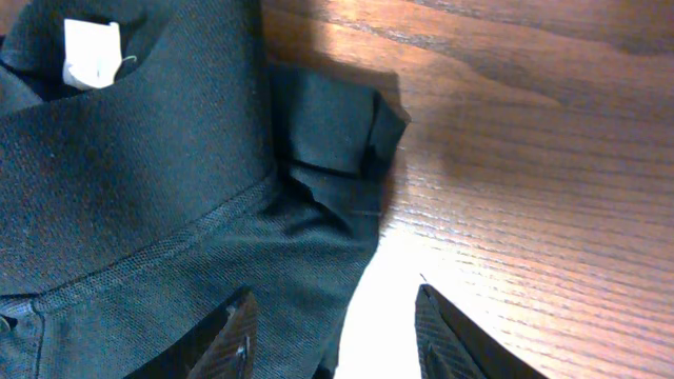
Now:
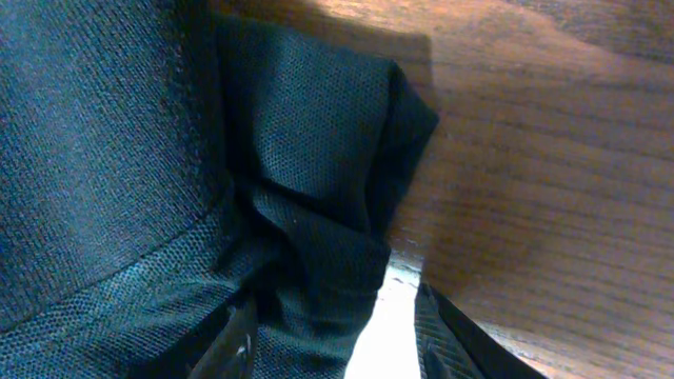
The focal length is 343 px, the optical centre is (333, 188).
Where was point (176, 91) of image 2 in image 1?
[252, 103]
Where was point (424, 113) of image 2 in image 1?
[396, 121]
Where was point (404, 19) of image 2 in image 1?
[383, 64]
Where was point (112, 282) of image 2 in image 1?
[205, 219]
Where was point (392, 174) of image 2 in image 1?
[377, 160]
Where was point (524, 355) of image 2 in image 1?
[467, 280]
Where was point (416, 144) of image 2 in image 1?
[392, 141]
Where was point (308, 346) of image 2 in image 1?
[322, 277]
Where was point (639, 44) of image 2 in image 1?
[517, 80]
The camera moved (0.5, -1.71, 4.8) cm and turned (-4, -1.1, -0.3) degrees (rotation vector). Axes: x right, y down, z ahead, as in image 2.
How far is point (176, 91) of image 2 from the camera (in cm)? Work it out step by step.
Match in image 1: (252, 103)
Lens distortion: small
Without the rotation = (252, 103) rotated by (4, 1.1, 0.3) degrees = (258, 77)
Shift in x = 258 - 176 = 82 px
Pixels from centre = 258 - 333 = -75 px
Depth = (focal length × move right - pixels from centre × move ahead) / shift = (343 × 0.5 - (-75) × 4.8) / 82 = (171.5 - (-360)) / 82 = 531.5 / 82 = 6.5 cm
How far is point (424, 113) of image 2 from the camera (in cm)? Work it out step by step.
Match in image 1: (396, 121)
Lens distortion: small
Without the rotation = (396, 121) rotated by (4, 1.1, 0.3) degrees = (404, 96)
Shift in x = 404 - 424 = -20 px
Pixels from centre = 404 - 333 = 71 px
Depth = (focal length × move right - pixels from centre × move ahead) / shift = (343 × 0.5 - 71 × 4.8) / (-20) = (171.5 - 340.8) / (-20) = -169.3 / (-20) = 8.5 cm
